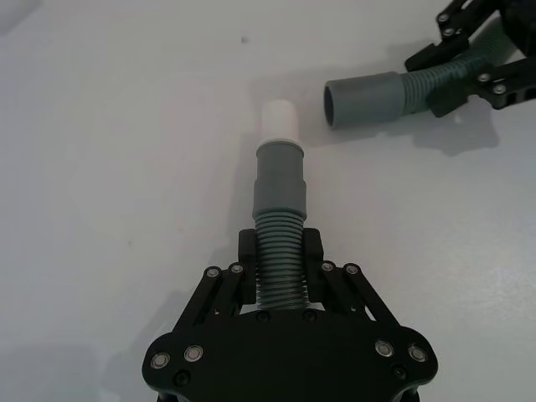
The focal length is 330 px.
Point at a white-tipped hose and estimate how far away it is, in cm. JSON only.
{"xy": [279, 180], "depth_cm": 15.4}
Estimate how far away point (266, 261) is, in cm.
15.1
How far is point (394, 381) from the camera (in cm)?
8.7
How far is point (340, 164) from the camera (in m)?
0.17
